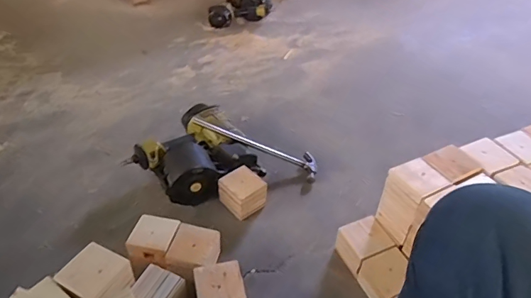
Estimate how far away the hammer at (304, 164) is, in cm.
117.9
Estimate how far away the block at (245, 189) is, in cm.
108.5
